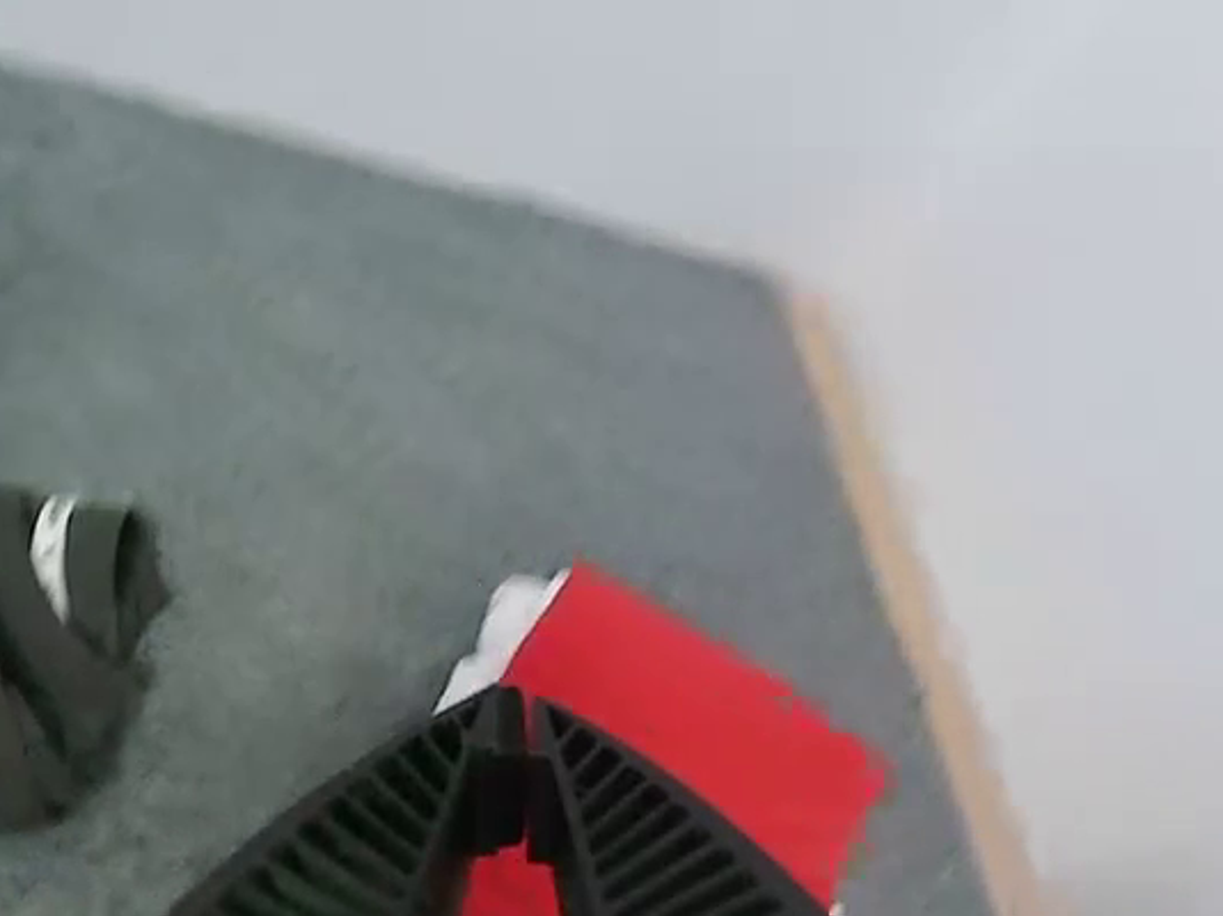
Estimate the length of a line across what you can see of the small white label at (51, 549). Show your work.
Real span ≈ 3.8 cm
Opposite edges: (48, 600), (55, 495)
Span in pixels = √((55 - 48)² + (600 - 495)²) = 105 px
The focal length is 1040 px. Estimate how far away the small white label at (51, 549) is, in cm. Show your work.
Distance from the camera = focal length × real span / span in pixels = 1040 × 3.8 / 105 = 37.6 cm
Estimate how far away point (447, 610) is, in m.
0.440
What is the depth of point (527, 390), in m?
0.527
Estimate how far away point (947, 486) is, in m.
0.617
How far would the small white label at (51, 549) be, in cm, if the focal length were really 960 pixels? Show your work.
Distance from the camera = focal length × real span / span in pixels = 960 × 3.8 / 105 = 34.7 cm
